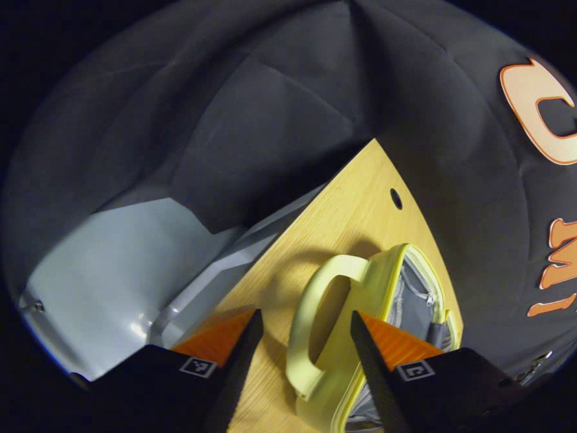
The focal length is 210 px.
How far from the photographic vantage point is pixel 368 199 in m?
0.34

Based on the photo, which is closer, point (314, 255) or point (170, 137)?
point (314, 255)

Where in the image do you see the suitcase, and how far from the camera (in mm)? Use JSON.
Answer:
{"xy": [372, 294], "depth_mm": 162}

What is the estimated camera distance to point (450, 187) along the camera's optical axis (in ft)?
1.39

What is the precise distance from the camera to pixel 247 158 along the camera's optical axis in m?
0.59

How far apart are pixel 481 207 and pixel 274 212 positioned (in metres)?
0.70

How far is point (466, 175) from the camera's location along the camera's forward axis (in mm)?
369

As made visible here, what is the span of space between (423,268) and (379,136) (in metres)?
0.42

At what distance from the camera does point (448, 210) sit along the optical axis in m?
0.47

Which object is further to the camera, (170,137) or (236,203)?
(236,203)

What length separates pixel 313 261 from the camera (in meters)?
0.20

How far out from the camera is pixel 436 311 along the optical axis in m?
0.26

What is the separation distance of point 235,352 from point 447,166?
0.58 metres

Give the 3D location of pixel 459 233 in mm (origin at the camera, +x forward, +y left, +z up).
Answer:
(472, -513, -52)

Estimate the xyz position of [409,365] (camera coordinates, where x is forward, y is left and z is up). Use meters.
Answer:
(0.054, -0.049, -0.071)

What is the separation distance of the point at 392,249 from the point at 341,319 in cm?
9.8

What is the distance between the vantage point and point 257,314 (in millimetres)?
128

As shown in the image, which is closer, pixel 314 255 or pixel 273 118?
pixel 314 255

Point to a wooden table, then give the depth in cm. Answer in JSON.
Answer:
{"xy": [343, 216], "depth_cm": 27.0}
